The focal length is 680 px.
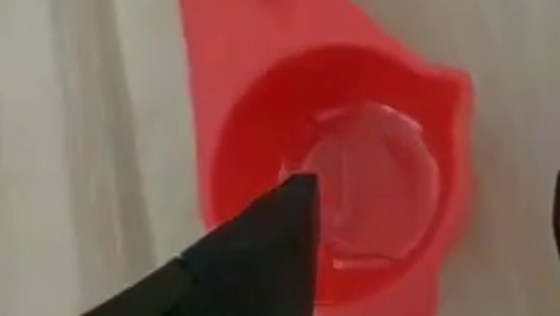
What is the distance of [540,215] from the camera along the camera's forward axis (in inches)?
5.96

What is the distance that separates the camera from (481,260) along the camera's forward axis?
6.14 inches

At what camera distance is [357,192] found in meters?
0.159

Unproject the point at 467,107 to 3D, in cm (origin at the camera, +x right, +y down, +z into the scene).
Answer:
(3.8, -1.0, 13.5)

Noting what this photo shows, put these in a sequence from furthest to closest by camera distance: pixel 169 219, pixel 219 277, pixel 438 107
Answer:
pixel 169 219 → pixel 438 107 → pixel 219 277

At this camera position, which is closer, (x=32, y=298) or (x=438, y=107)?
(x=438, y=107)

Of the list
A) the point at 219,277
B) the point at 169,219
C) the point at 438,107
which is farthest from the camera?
the point at 169,219

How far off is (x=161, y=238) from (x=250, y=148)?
0.151ft

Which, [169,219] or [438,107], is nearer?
[438,107]

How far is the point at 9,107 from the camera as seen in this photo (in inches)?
8.54

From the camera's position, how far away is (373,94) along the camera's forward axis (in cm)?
15.6

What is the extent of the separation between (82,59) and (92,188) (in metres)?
0.039

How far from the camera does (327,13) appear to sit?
5.85 inches

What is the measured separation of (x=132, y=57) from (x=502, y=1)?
0.106 meters

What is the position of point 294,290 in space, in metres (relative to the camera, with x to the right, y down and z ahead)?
(0.002, 0.016, 0.088)

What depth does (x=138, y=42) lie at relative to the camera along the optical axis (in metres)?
0.200

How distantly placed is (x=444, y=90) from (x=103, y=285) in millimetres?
112

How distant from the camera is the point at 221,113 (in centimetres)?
15.7

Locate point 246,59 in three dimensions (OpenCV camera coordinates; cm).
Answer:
(-0.7, -2.3, 15.5)

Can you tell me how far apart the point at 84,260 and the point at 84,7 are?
74 mm

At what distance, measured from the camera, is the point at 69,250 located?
7.98 inches

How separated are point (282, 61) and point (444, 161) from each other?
0.042 m

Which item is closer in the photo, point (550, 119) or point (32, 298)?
point (550, 119)
